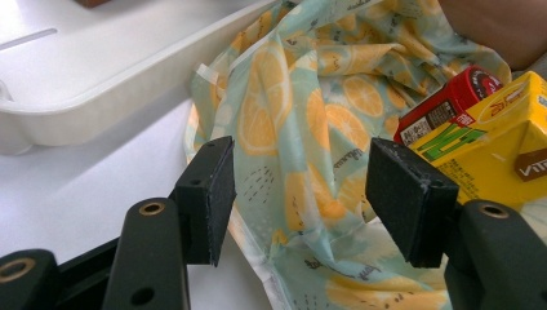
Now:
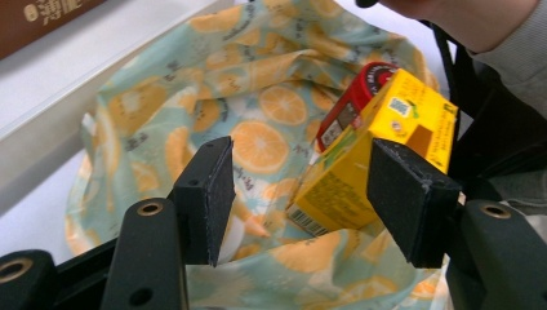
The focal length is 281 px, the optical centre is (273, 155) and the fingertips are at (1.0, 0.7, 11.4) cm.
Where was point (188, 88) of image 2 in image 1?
[313, 55]
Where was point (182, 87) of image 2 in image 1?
[308, 52]
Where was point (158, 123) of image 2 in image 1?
[295, 80]
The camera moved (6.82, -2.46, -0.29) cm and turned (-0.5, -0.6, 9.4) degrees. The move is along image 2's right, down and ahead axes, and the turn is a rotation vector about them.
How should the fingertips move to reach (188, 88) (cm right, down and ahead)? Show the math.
Match in image 1: (313, 55)
Lens distortion: small
Corrected for the turn = (313, 55) rotated by (0.5, 0.6, -9.4) degrees = (299, 47)
Shift in x = 299 - 188 = 111 px
Pixels from centre = 299 - 273 = 26 px
Depth = (focal length * move right - pixels from centre * move ahead) / shift = (281 * 6.82 - 26 * (-0.29)) / 111 = (1916.42 - (-7.54)) / 111 = 1923.96 / 111 = 17.3 cm
Right of the camera = (x - centre x) * depth / focal length = (188 - 273) * 17.3 / 281 = -5.2 cm
Down from the camera = (y - centre y) * depth / focal length = (88 - 155) * 17.3 / 281 = -4.1 cm
From the fingertips = (right, down, depth) - fingertips = (-5.2, -4.1, 17.3) - (1.0, 0.7, 11.4) = (-6.2, -4.8, 5.9) cm
If I closed now, would that point be between the fingertips? no
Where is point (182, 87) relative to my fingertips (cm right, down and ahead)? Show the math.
Match in image 1: (308, 52)
Lens distortion: small
Corrected for the turn = (308, 52) rotated by (0.5, 0.6, -9.4) degrees = (294, 45)
Shift in x = 294 - 182 = 112 px
Pixels from centre = 294 - 273 = 21 px
Depth = (focal length * move right - pixels from centre * move ahead) / shift = (281 * 6.82 - 21 * (-0.29)) / 112 = (1916.42 - (-6.09)) / 112 = 1922.51 / 112 = 17.2 cm
Right of the camera = (x - centre x) * depth / focal length = (182 - 273) * 17.2 / 281 = -5.6 cm
Down from the camera = (y - centre y) * depth / focal length = (87 - 155) * 17.2 / 281 = -4.2 cm
From the fingertips = (right, down, depth) - fingertips = (-5.6, -4.2, 17.2) - (1.0, 0.7, 11.4) = (-6.6, -4.9, 5.8) cm
If I closed now, would that point be between the fingertips? no
